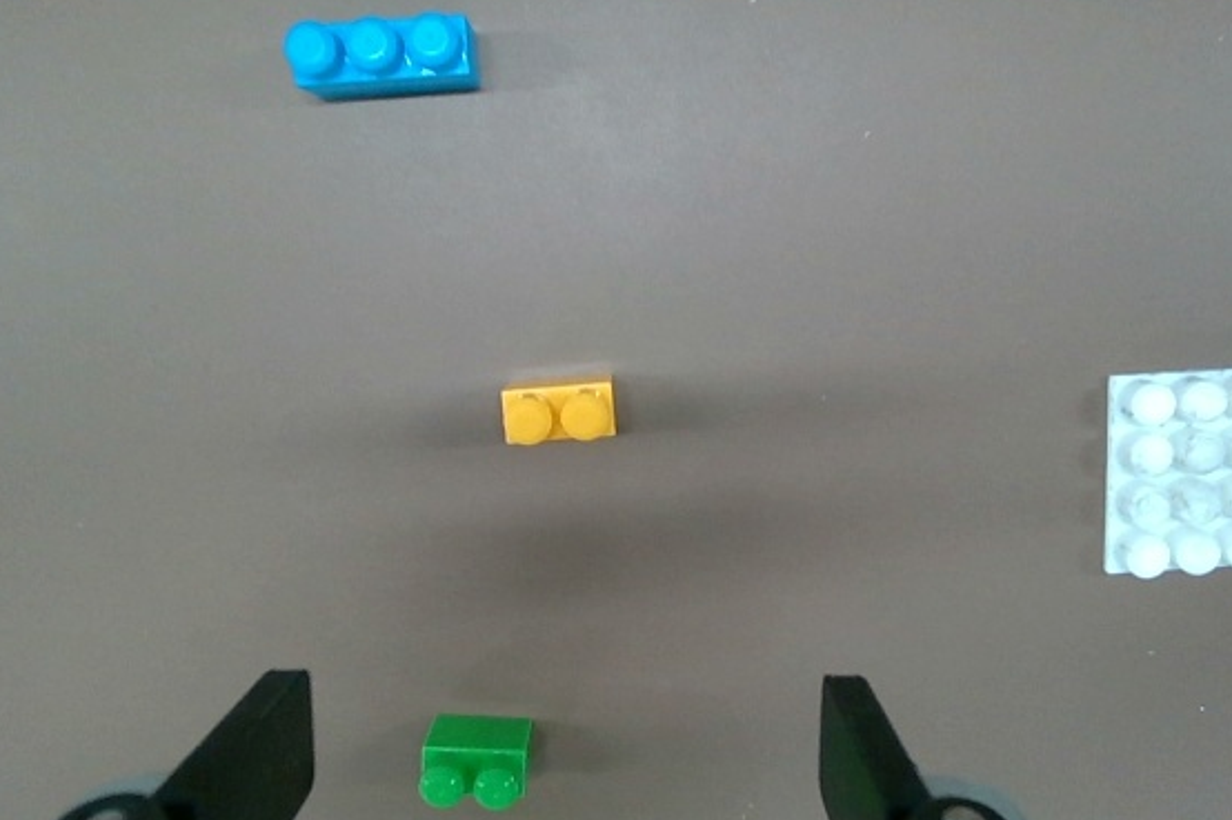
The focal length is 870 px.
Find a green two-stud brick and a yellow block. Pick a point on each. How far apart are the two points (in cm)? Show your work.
Green two-stud brick: at (479, 756), depth ≈ 51.5 cm
Yellow block: at (559, 414), depth ≈ 48.6 cm
Difference in the image plane ≈ 21.3 cm
Depth difference = 51.5 − 48.6 = 2.9 cm
Total distance = √(difference in the image plane² + depth difference²) = √(21.3² + 2.9²) = 21.5 cm
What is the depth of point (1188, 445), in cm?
52.4
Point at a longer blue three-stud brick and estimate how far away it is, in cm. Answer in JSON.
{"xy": [379, 54], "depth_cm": 44.4}
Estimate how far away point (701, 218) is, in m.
0.505
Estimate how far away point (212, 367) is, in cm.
51.4
